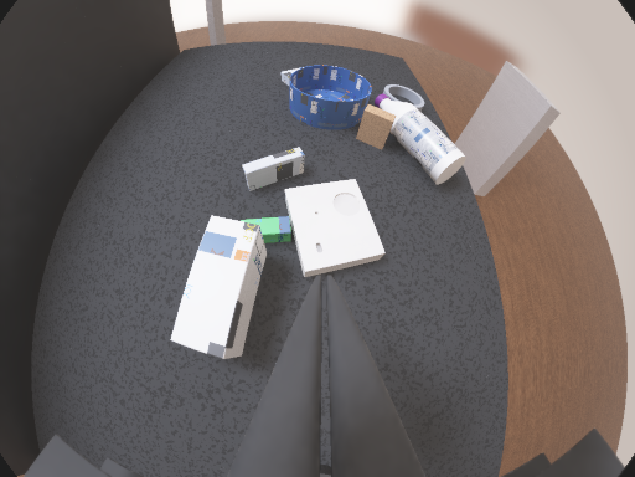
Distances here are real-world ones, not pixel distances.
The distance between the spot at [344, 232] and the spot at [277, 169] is 11.9 centimetres.
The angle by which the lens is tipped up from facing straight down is 26 degrees.
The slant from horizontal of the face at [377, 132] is 90 degrees.
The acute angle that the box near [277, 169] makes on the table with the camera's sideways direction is 27 degrees.
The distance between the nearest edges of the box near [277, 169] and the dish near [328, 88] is 9.4 centimetres.
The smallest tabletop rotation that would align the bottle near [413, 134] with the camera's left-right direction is 61 degrees.
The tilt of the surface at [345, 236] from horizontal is 0 degrees.
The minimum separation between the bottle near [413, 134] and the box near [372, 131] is 0.8 centimetres.
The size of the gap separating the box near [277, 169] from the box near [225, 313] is 8.1 centimetres.
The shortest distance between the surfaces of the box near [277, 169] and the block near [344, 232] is 3.1 centimetres.
